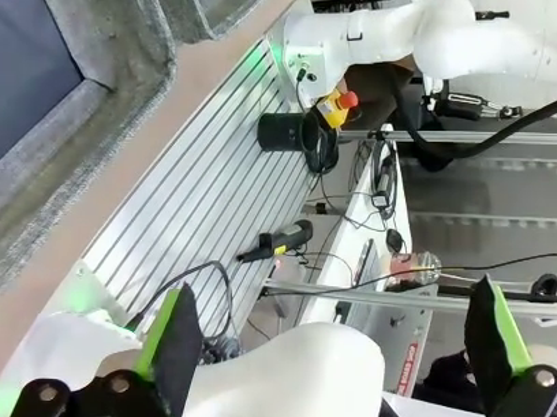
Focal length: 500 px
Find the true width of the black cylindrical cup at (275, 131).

Somewhere near 7.3 cm.

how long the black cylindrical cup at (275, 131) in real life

It's about 12.4 cm long.

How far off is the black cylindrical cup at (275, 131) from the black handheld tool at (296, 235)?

Around 24.5 cm.

